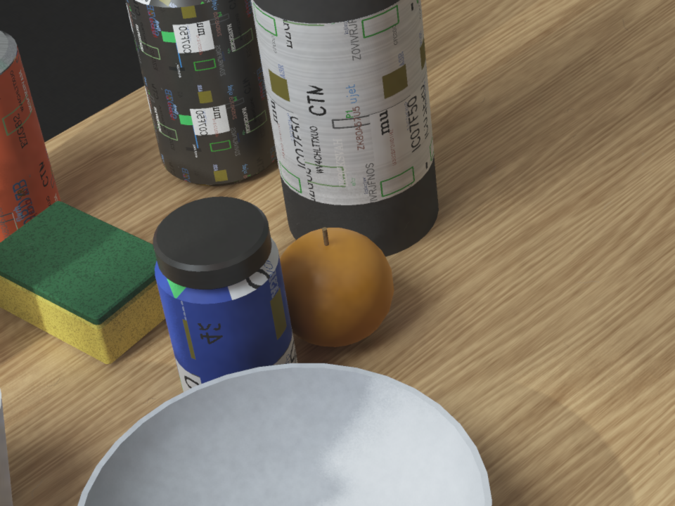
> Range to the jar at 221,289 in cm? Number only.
73.4
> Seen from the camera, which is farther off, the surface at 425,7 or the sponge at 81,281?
surface at 425,7
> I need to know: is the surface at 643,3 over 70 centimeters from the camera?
Yes
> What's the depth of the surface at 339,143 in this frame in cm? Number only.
82.4
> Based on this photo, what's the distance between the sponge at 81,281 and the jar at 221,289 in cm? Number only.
12.9
